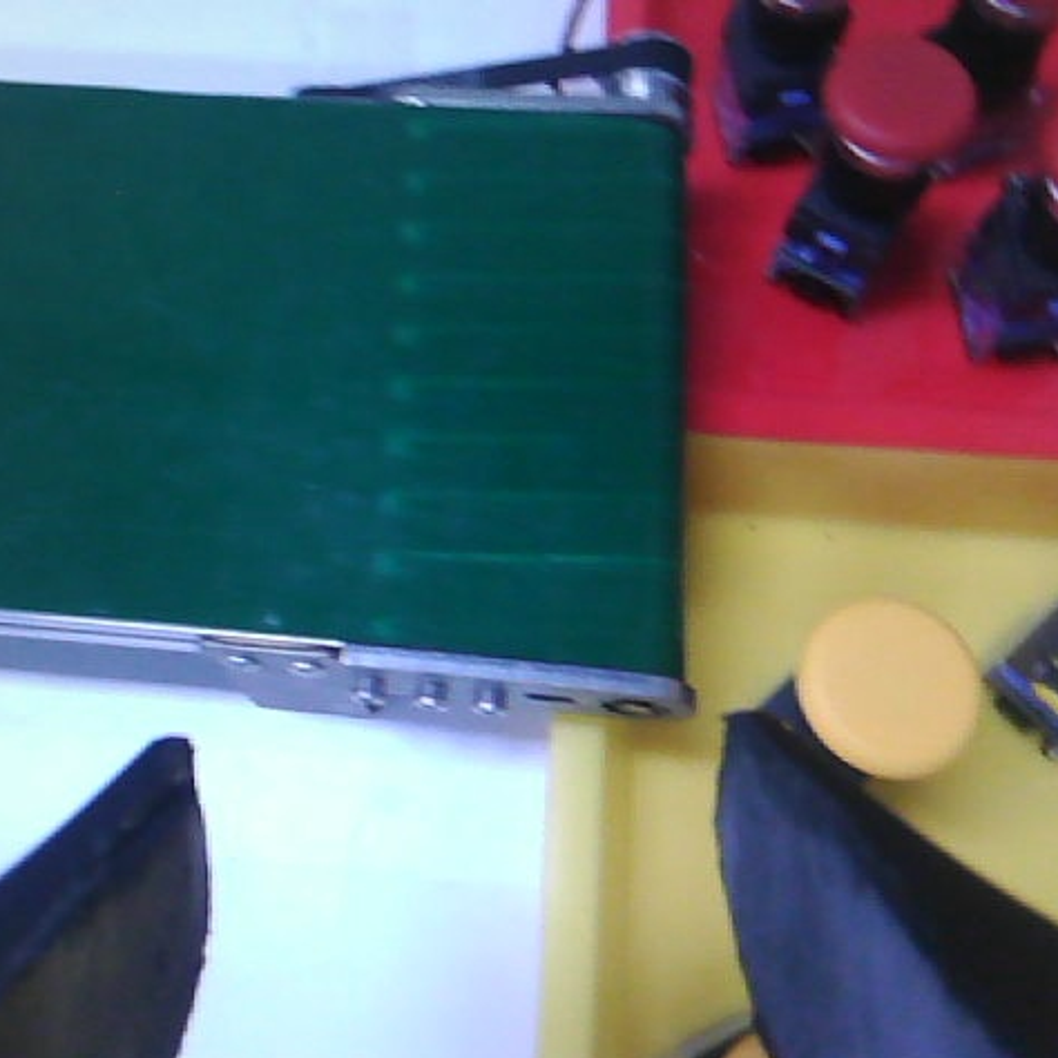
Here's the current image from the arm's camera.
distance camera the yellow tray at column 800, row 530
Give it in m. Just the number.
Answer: 0.325
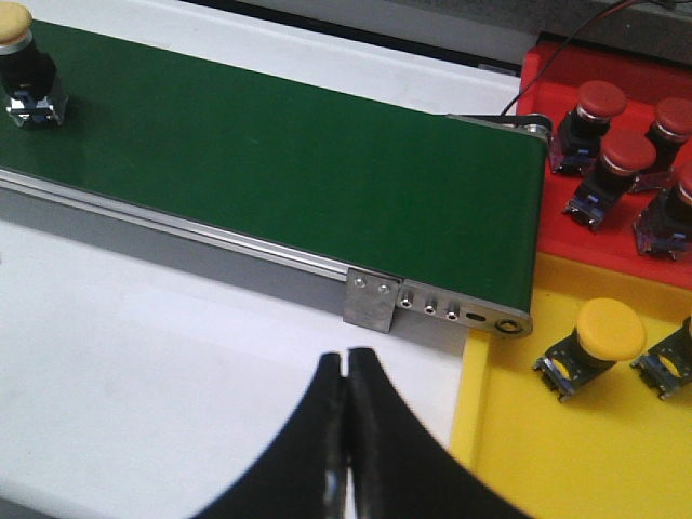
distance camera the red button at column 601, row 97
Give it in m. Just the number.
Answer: 0.410
